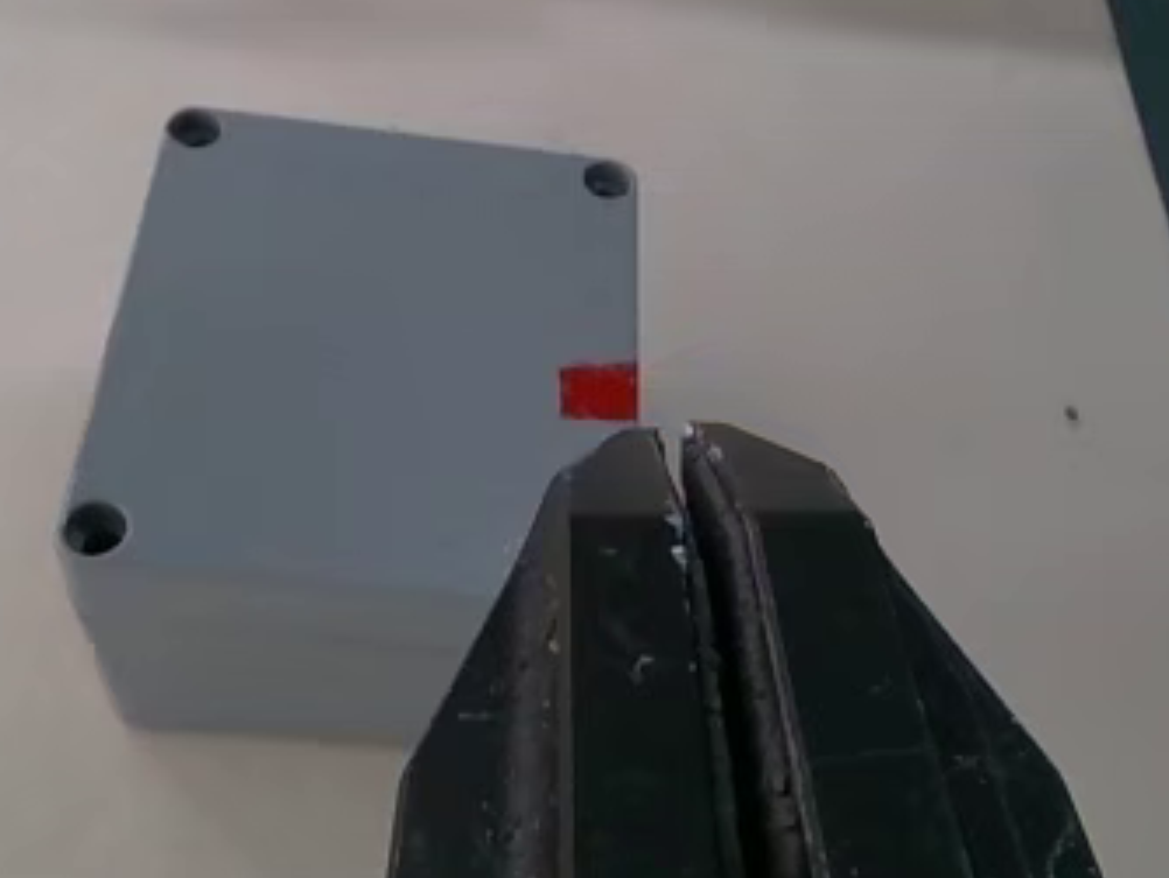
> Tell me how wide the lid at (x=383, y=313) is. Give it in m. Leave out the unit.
0.068
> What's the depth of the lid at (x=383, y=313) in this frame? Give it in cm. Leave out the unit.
18.5
